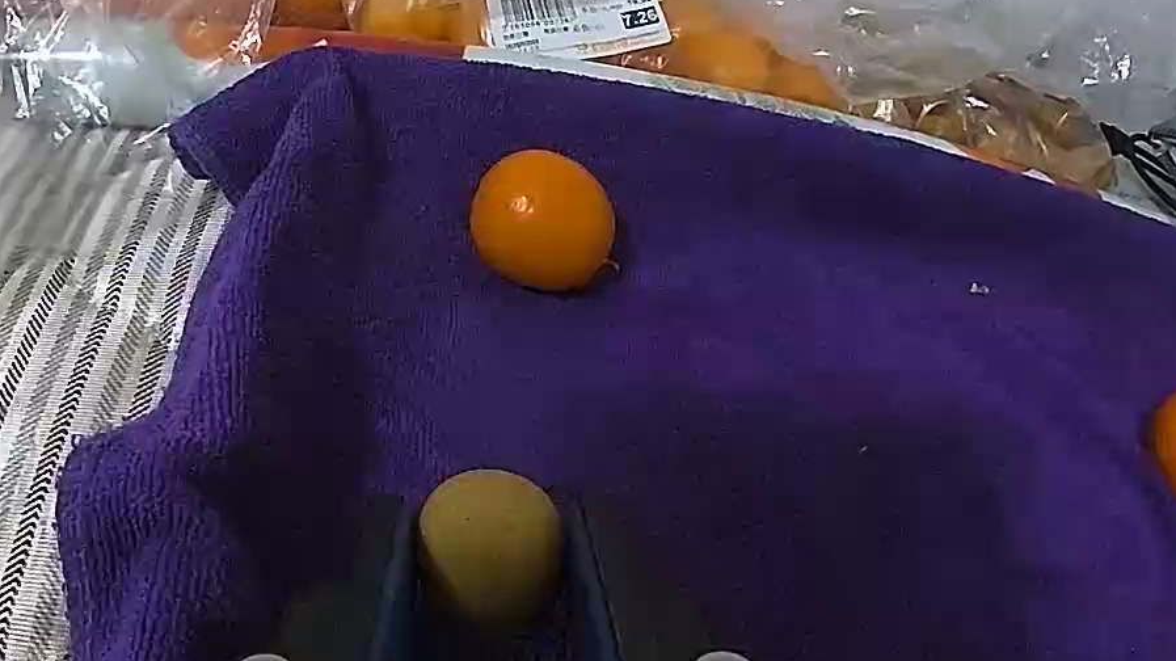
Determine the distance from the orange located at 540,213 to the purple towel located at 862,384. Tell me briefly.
roughly 9.1 cm

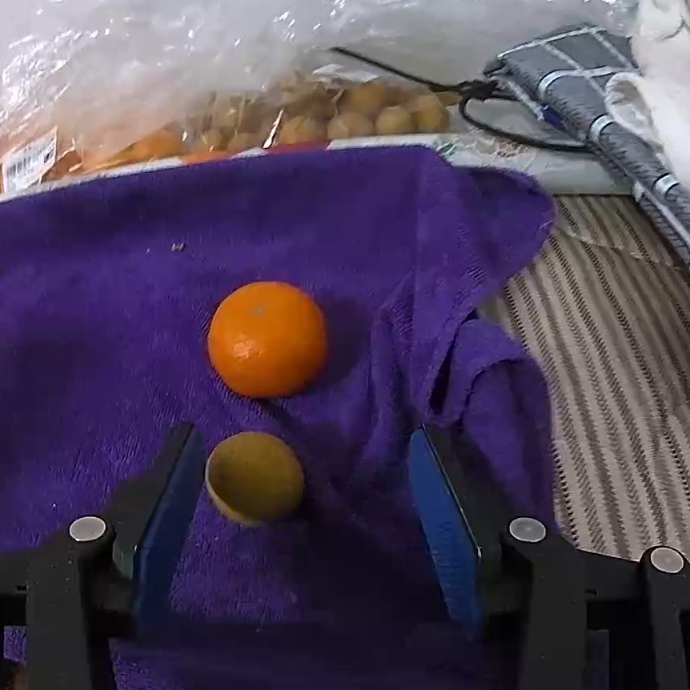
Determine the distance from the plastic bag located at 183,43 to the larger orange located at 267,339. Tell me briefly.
roughly 22.0 cm

